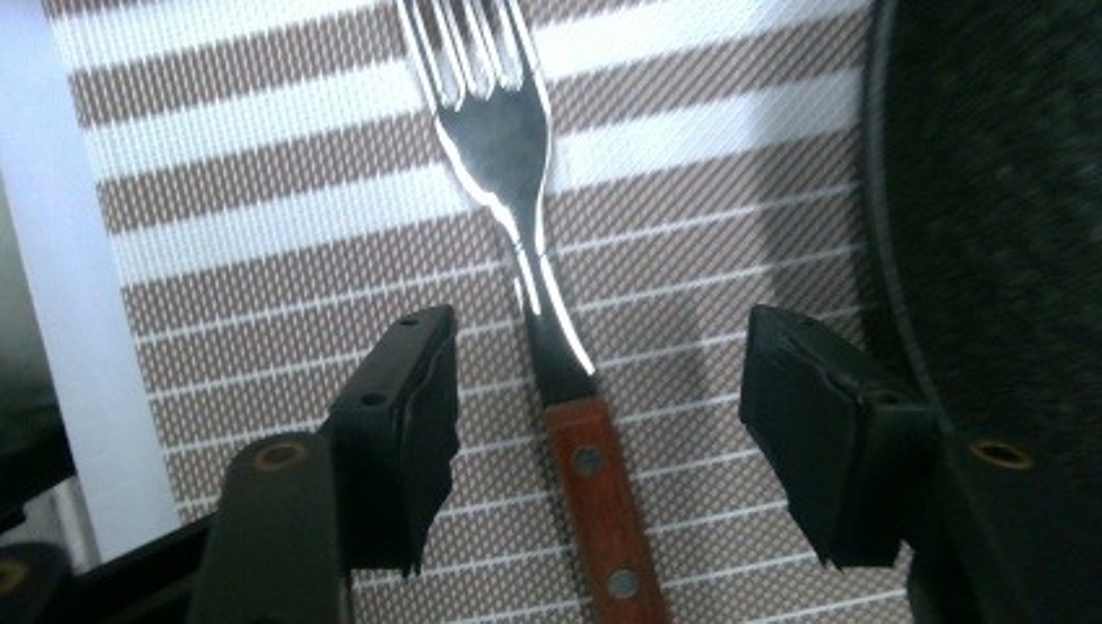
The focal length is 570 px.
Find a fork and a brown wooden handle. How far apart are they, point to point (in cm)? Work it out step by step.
Fork: at (476, 63), depth ≈ 11.8 cm
Brown wooden handle: at (617, 562), depth ≈ 11.4 cm
Offset in the image plane ≈ 10.7 cm
Depth offset = 11.8 − 11.4 = 0.4 cm
Straight-line distance = √(offset in the image plane² + depth offset²) = √(10.7² + 0.4²) = 10.7 cm
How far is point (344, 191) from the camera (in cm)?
12.2
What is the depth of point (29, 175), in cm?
12.4
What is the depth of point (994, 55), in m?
0.101
